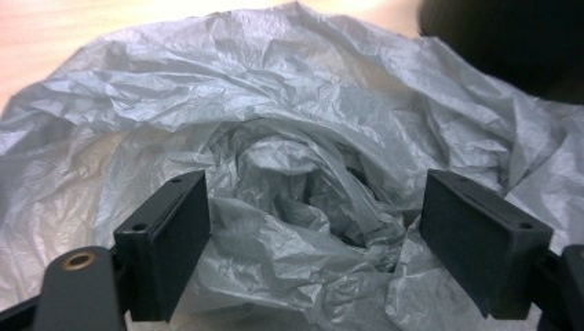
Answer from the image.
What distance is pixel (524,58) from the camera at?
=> 17.7 cm, roughly.
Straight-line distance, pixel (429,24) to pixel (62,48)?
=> They're about 27.2 cm apart.
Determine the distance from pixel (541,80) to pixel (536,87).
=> About 0.5 cm.
